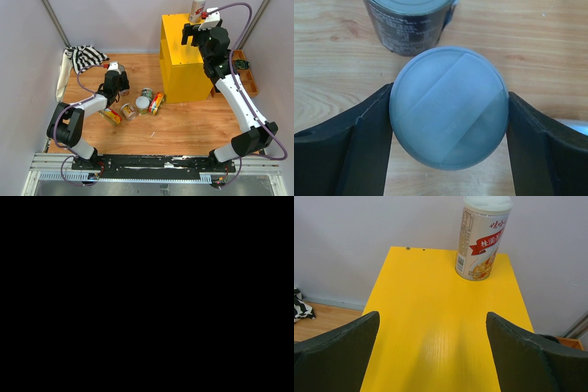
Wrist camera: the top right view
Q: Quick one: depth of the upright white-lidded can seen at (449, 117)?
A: 11.9 cm.
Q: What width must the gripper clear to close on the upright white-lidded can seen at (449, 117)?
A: 6.4 cm.
